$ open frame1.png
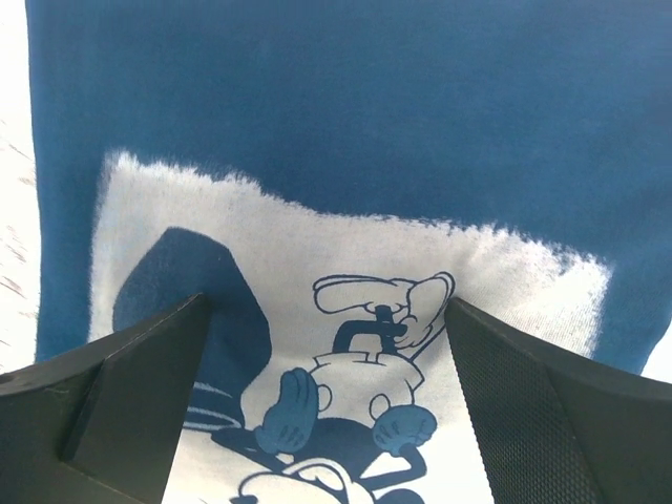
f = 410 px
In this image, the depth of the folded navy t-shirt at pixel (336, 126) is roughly 12 cm.
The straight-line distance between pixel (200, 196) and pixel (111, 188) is 3 cm.
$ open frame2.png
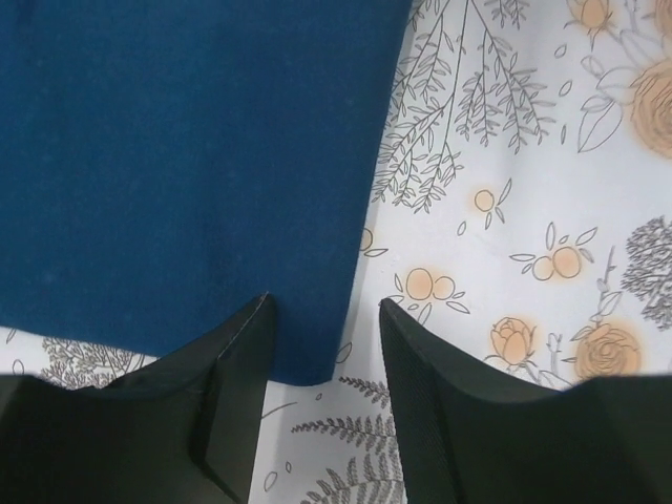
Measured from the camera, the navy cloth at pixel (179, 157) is 16 cm away.
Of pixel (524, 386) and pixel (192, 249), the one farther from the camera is pixel (192, 249).
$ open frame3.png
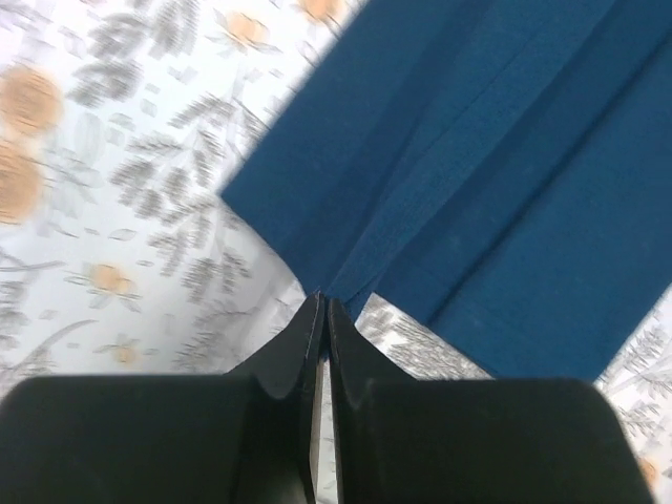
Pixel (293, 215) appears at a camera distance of 21 cm.
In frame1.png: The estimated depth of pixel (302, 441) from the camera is 17 cm.
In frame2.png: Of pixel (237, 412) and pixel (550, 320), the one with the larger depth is pixel (550, 320).
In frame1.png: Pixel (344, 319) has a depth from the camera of 15 cm.
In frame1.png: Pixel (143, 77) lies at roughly 12 cm from the camera.
